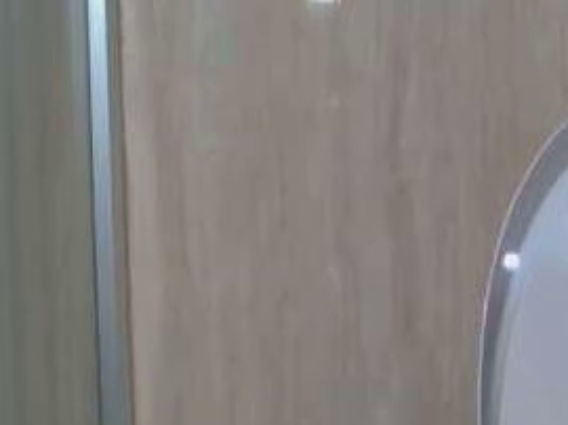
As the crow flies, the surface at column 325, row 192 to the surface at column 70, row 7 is 0.363 m.
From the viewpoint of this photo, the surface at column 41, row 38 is 0.911 m away.
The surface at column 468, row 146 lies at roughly 0.899 m from the camera.
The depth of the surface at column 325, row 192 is 0.925 m.
